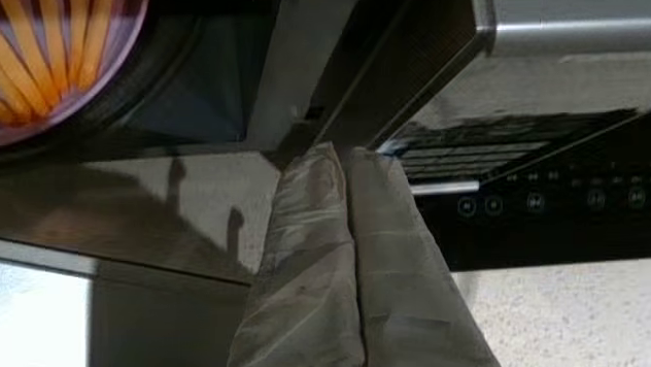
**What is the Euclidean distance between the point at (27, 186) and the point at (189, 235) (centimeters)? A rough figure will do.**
10 cm

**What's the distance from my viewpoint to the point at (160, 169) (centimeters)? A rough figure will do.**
42 cm

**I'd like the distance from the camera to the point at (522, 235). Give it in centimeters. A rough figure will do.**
45 cm

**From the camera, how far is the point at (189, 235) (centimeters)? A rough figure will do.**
41 cm

